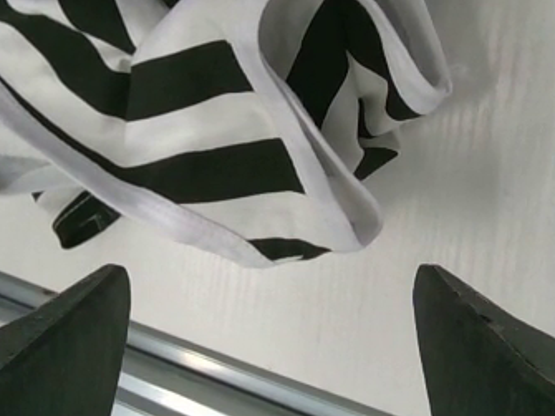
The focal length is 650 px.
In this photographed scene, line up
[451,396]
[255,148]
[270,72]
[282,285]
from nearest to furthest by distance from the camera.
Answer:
[451,396] < [270,72] < [255,148] < [282,285]

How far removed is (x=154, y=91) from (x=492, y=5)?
0.13 m

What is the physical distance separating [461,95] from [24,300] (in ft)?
0.89

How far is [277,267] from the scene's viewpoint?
293mm

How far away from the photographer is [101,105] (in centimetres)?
26.4

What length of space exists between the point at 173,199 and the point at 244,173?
30 mm

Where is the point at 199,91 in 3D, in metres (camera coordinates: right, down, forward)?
(-0.027, -0.040, 0.223)

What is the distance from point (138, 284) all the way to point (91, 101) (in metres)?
0.11

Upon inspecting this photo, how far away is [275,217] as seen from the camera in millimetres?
231

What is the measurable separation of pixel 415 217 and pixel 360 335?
58 mm

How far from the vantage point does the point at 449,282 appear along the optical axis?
12.8 centimetres

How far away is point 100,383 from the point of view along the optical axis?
12.4cm

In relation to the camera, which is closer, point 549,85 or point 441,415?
point 441,415

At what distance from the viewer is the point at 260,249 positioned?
9.43 inches

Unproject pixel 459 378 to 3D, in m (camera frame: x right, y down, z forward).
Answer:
(0.031, 0.029, 0.112)

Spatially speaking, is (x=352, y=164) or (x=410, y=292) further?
(x=410, y=292)

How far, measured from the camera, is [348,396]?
28.8 cm

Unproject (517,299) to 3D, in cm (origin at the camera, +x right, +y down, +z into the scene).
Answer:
(9.1, 3.5, 24.6)

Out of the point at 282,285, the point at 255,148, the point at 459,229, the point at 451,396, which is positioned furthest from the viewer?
the point at 282,285

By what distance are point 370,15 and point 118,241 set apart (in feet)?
0.61

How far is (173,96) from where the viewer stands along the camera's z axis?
9.01 inches

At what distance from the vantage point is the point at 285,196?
22.6 centimetres

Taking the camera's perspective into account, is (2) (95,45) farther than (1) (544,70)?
Yes
